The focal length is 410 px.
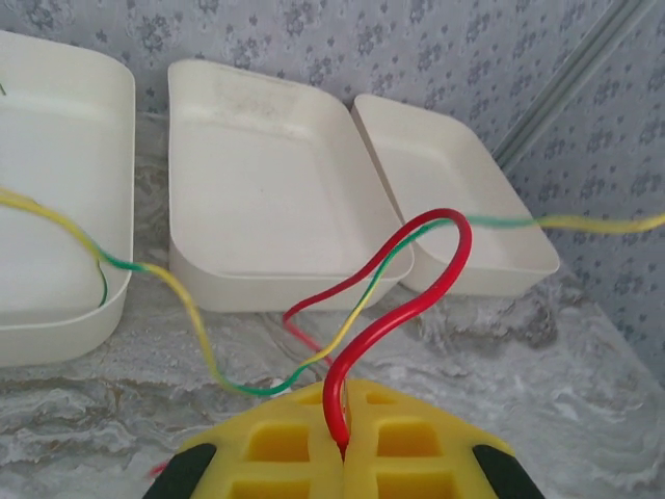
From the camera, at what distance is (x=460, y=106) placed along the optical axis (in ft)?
2.529

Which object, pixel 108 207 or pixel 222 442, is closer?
pixel 222 442

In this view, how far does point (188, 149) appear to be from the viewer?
53.3 cm

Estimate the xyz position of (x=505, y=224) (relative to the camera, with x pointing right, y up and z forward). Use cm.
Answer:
(26.9, 4.2, 65.1)

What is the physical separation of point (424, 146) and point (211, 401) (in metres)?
0.608

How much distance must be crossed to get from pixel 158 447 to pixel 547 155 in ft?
2.795

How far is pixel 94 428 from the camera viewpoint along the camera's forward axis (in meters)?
0.299

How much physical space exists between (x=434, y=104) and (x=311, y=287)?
0.513m

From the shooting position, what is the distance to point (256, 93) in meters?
0.599

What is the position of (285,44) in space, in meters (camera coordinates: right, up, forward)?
(-0.074, 0.290, 0.572)

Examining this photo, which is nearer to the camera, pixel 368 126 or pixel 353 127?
pixel 353 127

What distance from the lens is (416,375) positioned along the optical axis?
1.456ft

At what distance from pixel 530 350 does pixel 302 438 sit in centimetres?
54.9

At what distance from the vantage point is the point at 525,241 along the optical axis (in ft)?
2.040

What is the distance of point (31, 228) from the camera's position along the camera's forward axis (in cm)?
37.7

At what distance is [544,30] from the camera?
69.5 centimetres

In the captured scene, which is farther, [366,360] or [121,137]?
[121,137]
